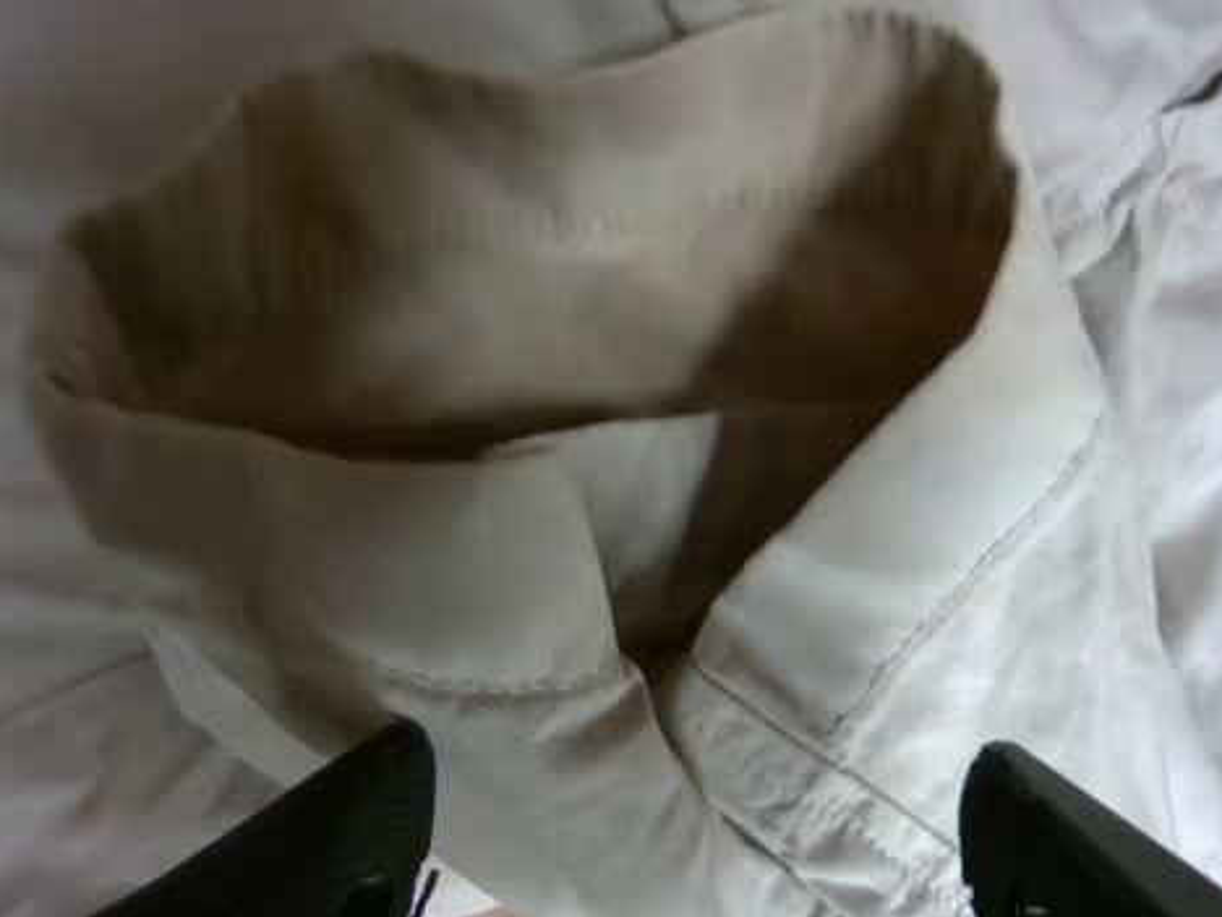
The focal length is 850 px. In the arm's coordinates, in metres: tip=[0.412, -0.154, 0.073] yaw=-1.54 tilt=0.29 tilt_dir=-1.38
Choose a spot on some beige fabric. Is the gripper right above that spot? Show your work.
Beige fabric: pixel (565, 382)
Where the gripper would land: (594, 512)
Error right in the picture ≈ -0.003 m
Error up in the picture ≈ 0.022 m
Picture right, in the arm's axes = (cos(yaw), sin(yaw)) = (cos(-1.54), sin(-1.54)) = (0.031, -1.000)
Picture up, in the arm's axes = (-sin(yaw), cos(yaw)) = (1.000, 0.031)
Move = error right · picture right + error up · picture up = -0.003 · (0.031, -1.000) + 0.022 · (1.000, 0.031) = (0.022, 0.004) m
New position = tip + move = (0.412, -0.154) + (0.022, 0.004) = (0.434, -0.150) m
Distance to move = √(0.022² + 0.004²) = 0.022 m
Lined up (within 0.02 m)? 0.022 ≥ 0.02, so no
